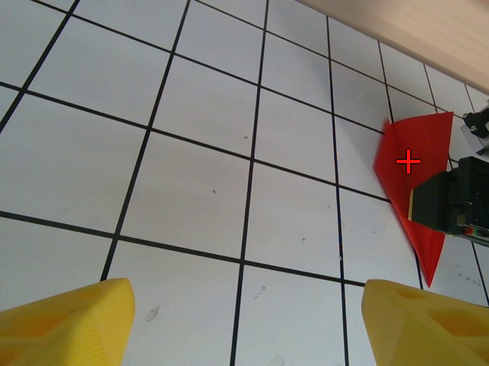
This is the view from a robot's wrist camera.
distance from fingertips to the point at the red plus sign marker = 34.6 centimetres.
